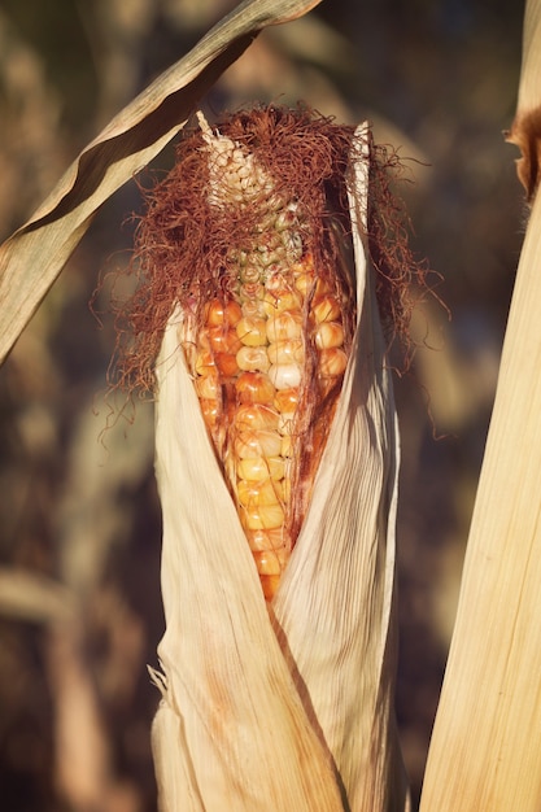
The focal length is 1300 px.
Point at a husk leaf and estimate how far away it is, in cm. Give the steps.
Pixel: (319, 612)
Edge pixels: (267, 804), (361, 166)
Apparent span = √((361 − 267)² + (804 − 166)²) = 645 px
Real span ≈ 16.4 cm
Distance = focal length × real span / apparent span = 1300 × 16.4 / 645 = 33.1 cm
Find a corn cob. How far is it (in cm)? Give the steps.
Pixel: (266, 353)
Edge pixels: (239, 143), (270, 598)
Apparent span = √((270 − 239)² + (598 − 143)²) = 456 px
Real span ≈ 11.5 cm
Distance = focal length × real span / apparent span = 1300 × 11.5 / 456 = 32.8 cm
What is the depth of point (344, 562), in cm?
33.1
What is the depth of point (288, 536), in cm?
33.1
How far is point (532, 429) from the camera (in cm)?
29.7
